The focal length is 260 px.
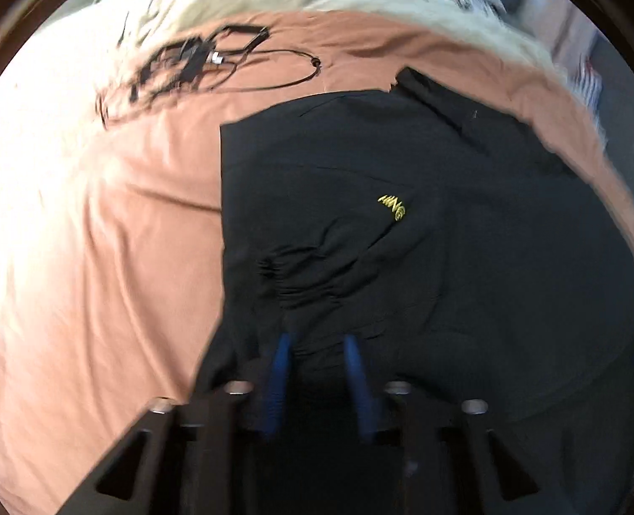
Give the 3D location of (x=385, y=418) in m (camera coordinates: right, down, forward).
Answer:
(0.020, 0.047, 0.064)

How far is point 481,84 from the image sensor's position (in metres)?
0.350

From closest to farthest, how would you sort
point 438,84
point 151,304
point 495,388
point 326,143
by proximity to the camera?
point 495,388 < point 151,304 < point 326,143 < point 438,84

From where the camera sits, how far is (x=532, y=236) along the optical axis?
0.525 ft

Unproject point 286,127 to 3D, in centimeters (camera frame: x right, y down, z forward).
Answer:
(-2.6, -11.2, 20.3)

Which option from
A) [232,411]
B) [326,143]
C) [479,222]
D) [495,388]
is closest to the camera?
[232,411]

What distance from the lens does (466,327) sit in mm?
131

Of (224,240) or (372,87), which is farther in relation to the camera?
(372,87)

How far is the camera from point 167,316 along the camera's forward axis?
0.138m

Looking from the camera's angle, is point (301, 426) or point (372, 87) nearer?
point (301, 426)

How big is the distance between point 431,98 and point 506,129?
0.120 meters

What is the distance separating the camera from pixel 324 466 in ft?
0.336

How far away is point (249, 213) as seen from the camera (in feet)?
0.532

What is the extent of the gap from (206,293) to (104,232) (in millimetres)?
126

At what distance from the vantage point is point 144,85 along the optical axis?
29.6 cm

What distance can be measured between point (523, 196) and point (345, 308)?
20.6 cm

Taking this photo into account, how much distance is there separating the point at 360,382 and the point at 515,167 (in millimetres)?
272

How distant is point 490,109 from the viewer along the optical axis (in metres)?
0.270

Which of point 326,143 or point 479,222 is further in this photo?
point 326,143

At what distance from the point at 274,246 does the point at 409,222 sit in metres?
0.086

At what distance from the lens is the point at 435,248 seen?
0.155 metres

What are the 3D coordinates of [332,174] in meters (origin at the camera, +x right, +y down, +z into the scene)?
(0.011, -0.057, 0.171)

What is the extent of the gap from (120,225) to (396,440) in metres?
0.234
